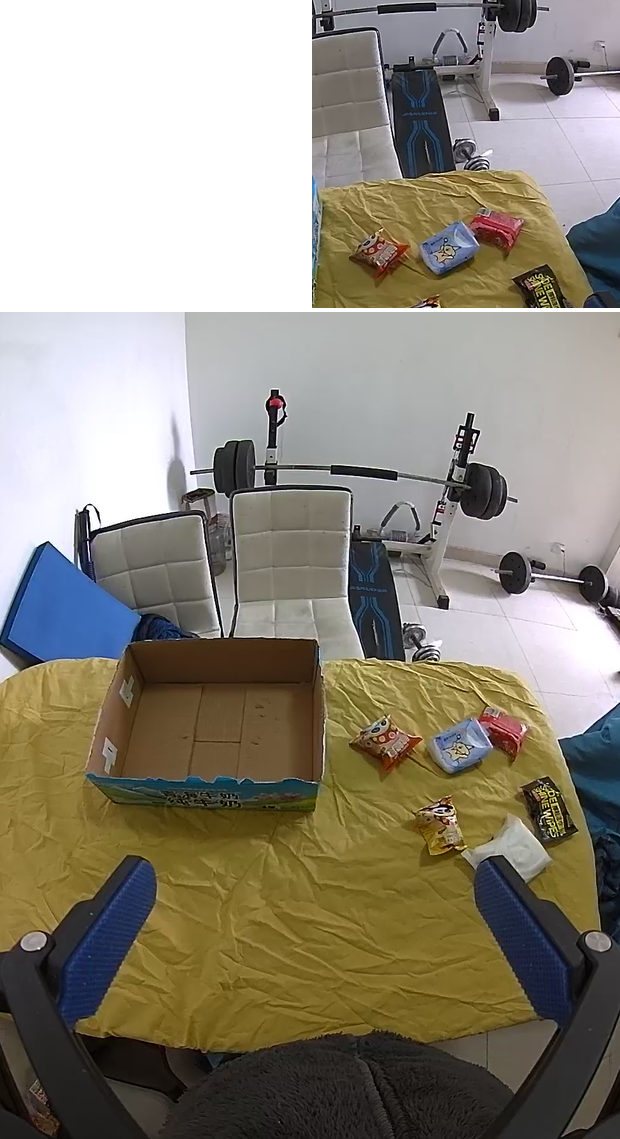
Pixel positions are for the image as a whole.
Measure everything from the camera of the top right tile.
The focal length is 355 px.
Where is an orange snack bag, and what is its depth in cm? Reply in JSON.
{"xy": [379, 250], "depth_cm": 61.3}
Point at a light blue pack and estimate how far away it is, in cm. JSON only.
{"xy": [449, 247], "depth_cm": 61.8}
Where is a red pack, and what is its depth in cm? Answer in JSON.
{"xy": [495, 230], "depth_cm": 64.3}
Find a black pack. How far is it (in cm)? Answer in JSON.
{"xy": [544, 296], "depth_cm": 55.7}
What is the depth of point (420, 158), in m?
1.688
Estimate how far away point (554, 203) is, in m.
1.624
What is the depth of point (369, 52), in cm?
118.7
